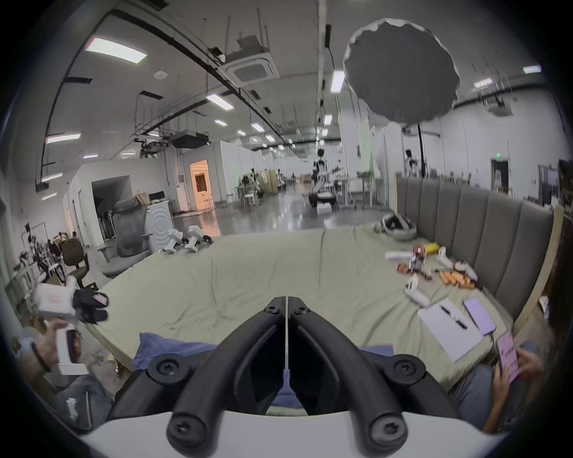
point (x=189, y=187) depth	6.95 m
sensor-to-point (x=325, y=184) distance	4.40 m
point (x=298, y=84) depth	5.25 m
point (x=318, y=255) depth (from camera)	0.84 m
range to point (x=224, y=253)	0.99 m
